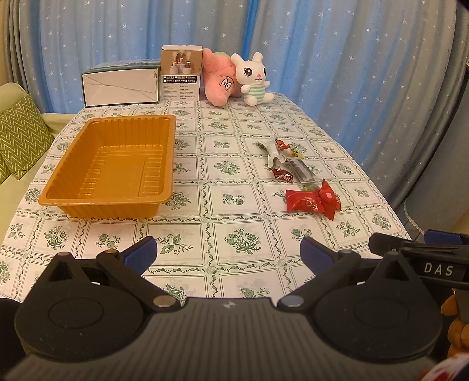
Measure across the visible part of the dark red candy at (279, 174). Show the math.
Actual size: about 4.7 cm
Edges: (272, 171), (293, 179)
Size in pixels = sqrt((293 - 272)^2 + (179 - 171)^2) = 22 px
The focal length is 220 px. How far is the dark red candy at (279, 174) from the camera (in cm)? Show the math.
Depth = focal length * actual size / size in pixels = 220 * 4.7 / 22 = 47.0 cm
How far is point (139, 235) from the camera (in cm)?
30.3
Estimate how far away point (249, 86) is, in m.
0.676
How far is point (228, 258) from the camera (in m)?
0.297
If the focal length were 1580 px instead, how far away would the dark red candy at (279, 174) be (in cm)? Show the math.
Depth = focal length * actual size / size in pixels = 1580 * 4.7 / 22 = 337.5 cm
